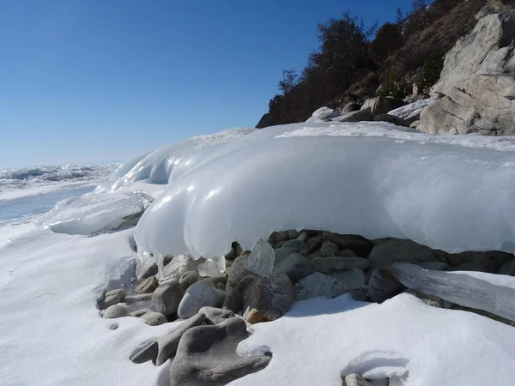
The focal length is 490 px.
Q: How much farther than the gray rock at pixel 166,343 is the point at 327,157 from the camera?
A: 0.35 m.
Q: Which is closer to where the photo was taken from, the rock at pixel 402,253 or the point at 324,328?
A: The point at 324,328.
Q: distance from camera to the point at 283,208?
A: 2.05 m.
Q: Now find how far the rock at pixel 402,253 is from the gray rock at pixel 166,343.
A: 1.05 m.
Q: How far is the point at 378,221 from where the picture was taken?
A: 1.93 m.
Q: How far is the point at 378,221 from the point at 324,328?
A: 0.47 m.
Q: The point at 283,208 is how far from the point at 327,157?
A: 0.33 m.
